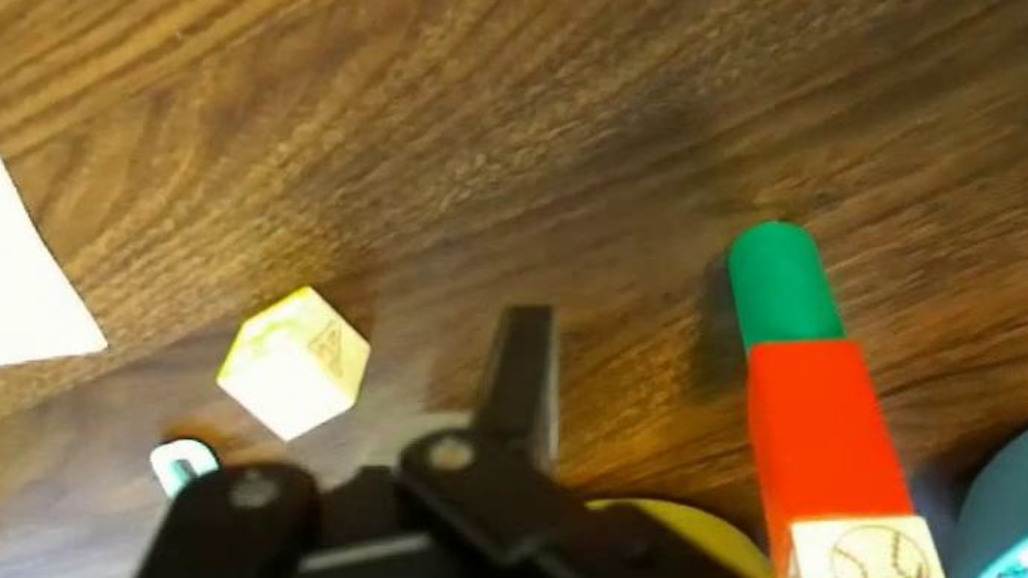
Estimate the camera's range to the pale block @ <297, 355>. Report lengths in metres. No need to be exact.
0.33 metres.
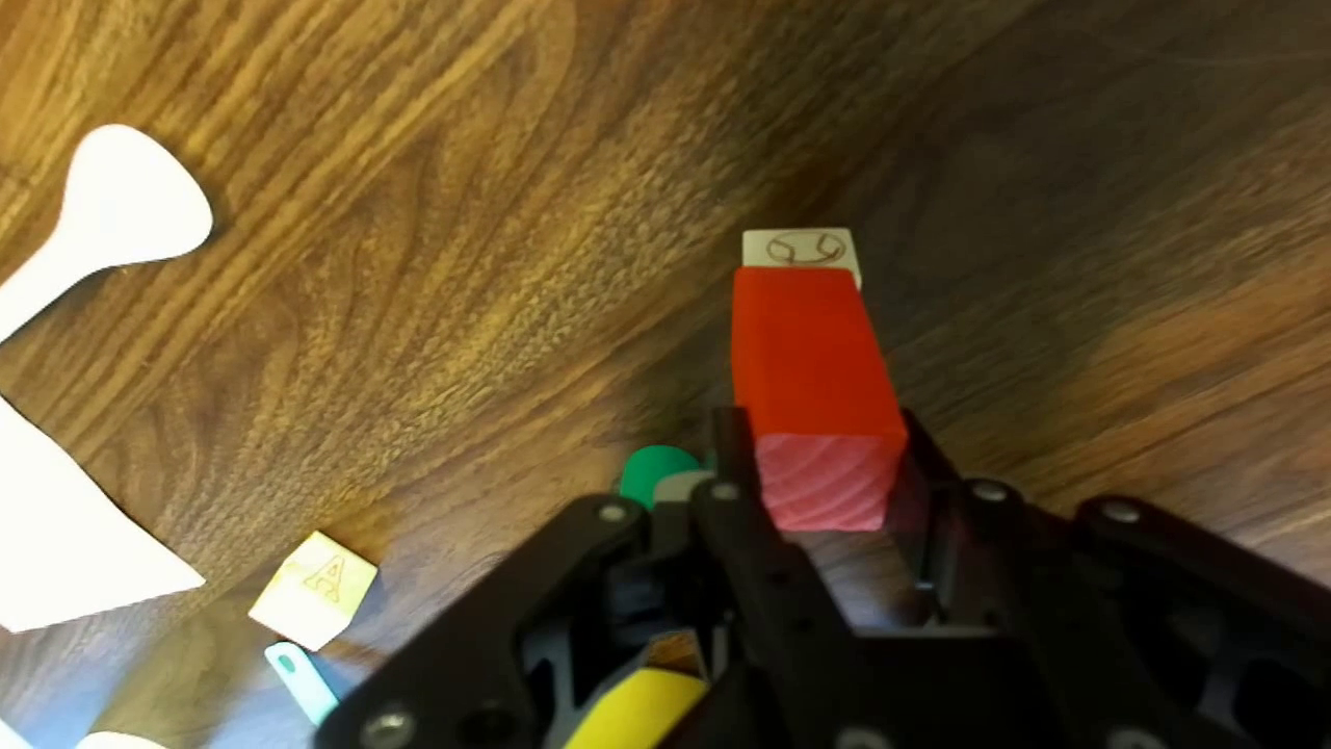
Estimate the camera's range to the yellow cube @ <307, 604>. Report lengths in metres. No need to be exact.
0.30 metres.
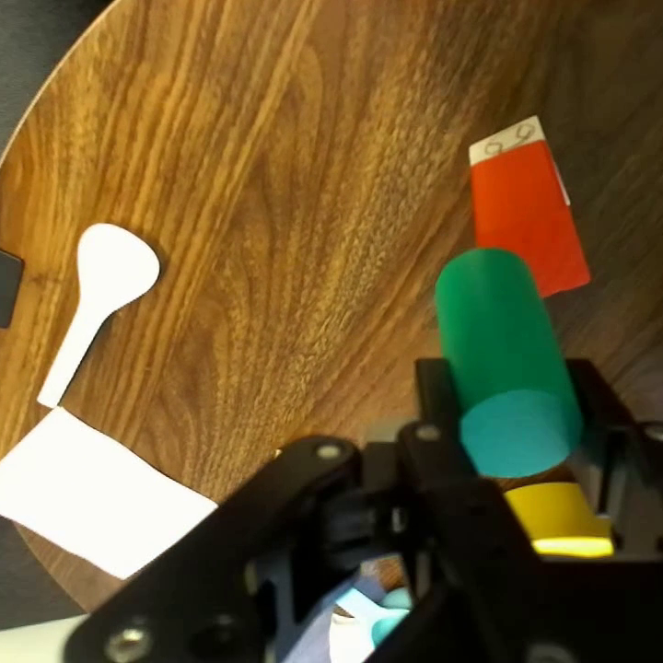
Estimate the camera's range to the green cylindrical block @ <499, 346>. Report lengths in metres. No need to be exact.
0.15 metres.
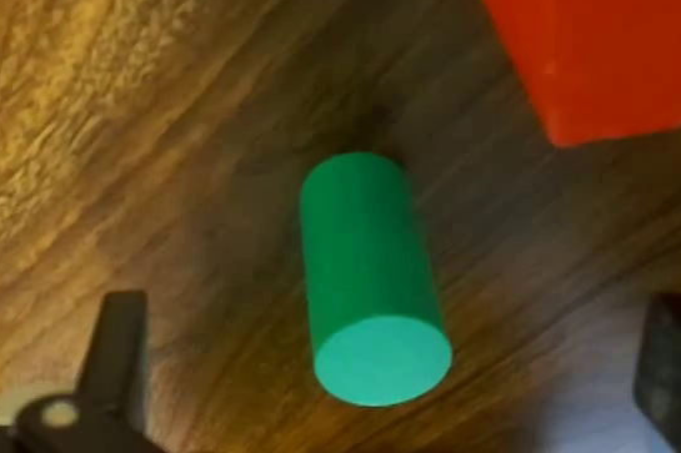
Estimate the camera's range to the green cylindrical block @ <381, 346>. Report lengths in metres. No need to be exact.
0.19 metres.
